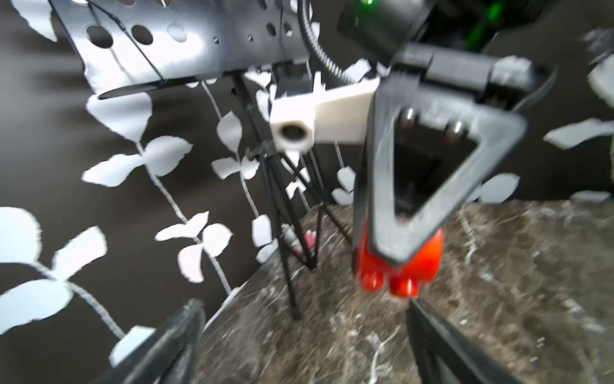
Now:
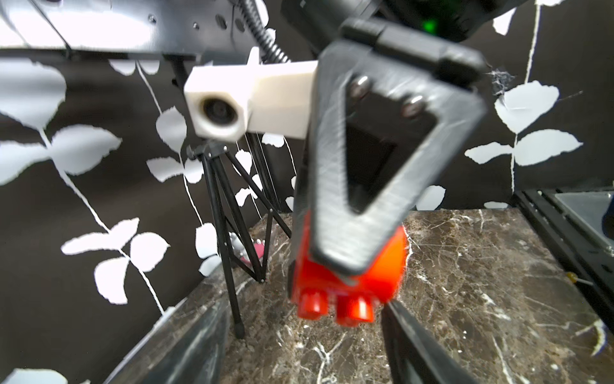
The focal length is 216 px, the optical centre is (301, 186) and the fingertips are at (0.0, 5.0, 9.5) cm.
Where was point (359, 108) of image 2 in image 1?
[408, 133]
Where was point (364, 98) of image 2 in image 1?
[411, 129]
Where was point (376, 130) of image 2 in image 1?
[423, 148]
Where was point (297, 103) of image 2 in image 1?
[354, 116]
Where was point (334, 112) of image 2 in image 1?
[386, 142]
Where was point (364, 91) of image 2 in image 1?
[412, 124]
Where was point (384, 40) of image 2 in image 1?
[431, 74]
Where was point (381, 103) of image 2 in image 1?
[427, 131]
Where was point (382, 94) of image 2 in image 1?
[428, 125]
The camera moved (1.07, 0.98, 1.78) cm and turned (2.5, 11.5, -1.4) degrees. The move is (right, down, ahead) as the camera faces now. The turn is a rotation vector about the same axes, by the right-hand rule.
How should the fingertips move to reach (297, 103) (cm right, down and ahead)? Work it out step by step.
In image 1: (354, 116)
Lens distortion: small
Corrected for the turn = (354, 116) rotated by (-2.5, -11.5, 1.4) degrees = (311, 129)
Disparity in y = 129 − 103 = 26 px
Pixels from centre = 129 − 186 = -57 px
Depth = (focal length × move down − pixels from centre × move ahead) ÷ disparity = (216 × 0.98 − (-57) × 1.78) ÷ 26 = (211.68 − (-101.46)) ÷ 26 = 313.14 ÷ 26 = 12.0 cm
Right of the camera ≈ -0.2 cm
Down from the camera ≈ -4.3 cm
Offset = (right, down, depth) − fingertips = (-0.2, -4.3, 12.0) − (0.0, 5.0, 9.5) = (-0.2, -9.3, 2.5) cm
Between the fingers? no
